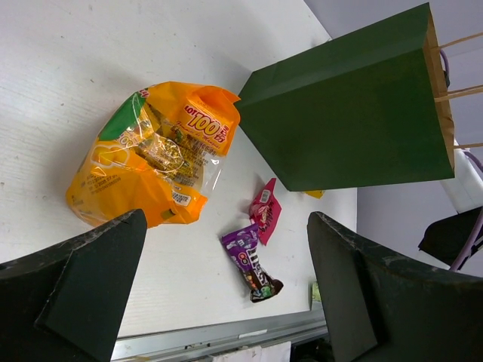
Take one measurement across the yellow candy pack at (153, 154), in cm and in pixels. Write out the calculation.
True span ≈ 11.5 cm
Endpoints: (102, 129), (214, 185)
Apparent span = √((214 - 102)² + (185 - 129)²) = 125 px
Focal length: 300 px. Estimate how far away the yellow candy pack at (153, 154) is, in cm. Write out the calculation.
Distance = focal length · true span / apparent span = 300 · 11.5 / 125 = 27.6 cm
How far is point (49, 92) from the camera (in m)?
0.282
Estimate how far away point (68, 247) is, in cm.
9.4
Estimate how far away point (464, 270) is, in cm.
70.6
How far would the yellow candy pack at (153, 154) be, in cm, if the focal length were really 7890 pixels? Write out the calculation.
Distance = focal length · true span / apparent span = 7890 · 11.5 / 125 = 725.9 cm
